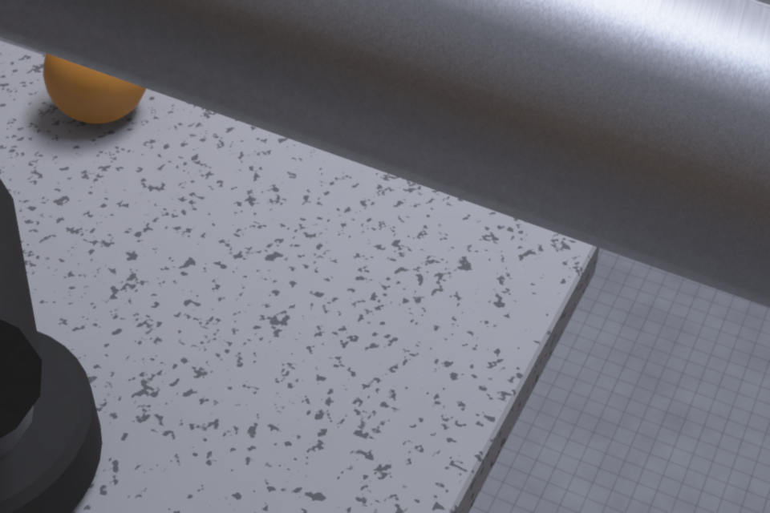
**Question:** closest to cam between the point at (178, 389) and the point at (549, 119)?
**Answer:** The point at (549, 119).

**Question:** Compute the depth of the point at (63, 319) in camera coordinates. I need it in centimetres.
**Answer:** 59.6 cm.

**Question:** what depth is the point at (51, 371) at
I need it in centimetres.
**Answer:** 52.6 cm.

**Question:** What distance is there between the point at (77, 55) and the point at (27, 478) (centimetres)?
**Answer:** 24.5 cm.

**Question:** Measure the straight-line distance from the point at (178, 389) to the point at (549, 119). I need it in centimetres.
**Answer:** 34.6 cm.

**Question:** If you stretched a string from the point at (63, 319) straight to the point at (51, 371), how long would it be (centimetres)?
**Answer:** 7.4 cm.

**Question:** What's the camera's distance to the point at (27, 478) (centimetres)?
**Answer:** 48.5 cm.

